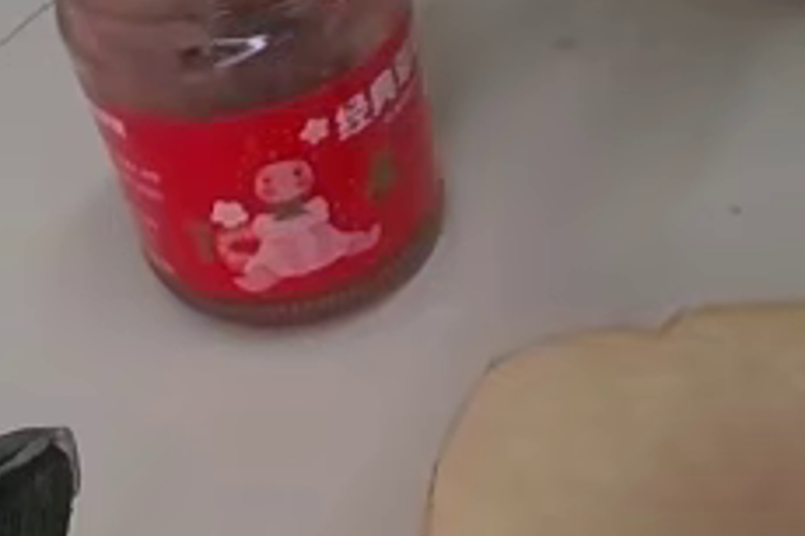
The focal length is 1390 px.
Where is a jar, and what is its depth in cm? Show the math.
Location: (246, 61)
Opposite edges: (90, 97), (414, 44)
Apparent size = sqrt((414 - 90)^2 + (97 - 44)^2) = 328 px
Real size: about 5.2 cm
Distance = focal length * real size / apparent size = 1390 * 5.2 / 328 = 22.0 cm
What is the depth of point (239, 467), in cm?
23.2
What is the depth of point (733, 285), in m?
0.24
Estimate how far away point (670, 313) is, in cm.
24.2
